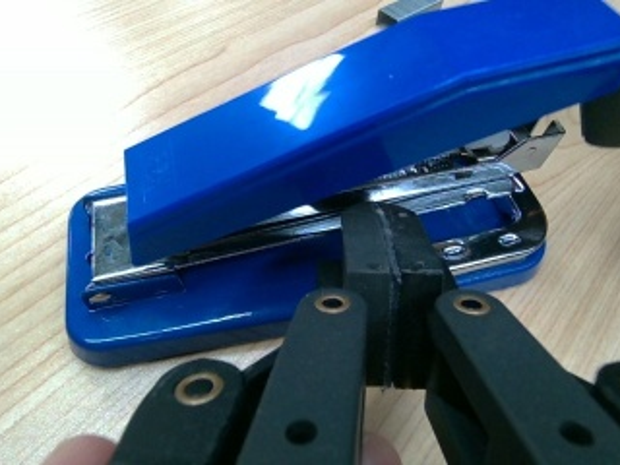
Prompt: Find the distance between the spot at pixel (241, 140) and the camera.
Response: approximately 89mm

Prompt: From where this photo was taken, how far away is the spot at pixel (516, 343)?
Response: approximately 54mm

Prompt: distance camera the spot at pixel (415, 303)
Response: approximately 68mm

Prompt: What is the Euclidean distance between the spot at pixel (415, 303) and the spot at pixel (241, 140)?
Response: approximately 49mm

Prompt: camera to the spot at pixel (305, 111) distance pls
Response: approximately 86mm

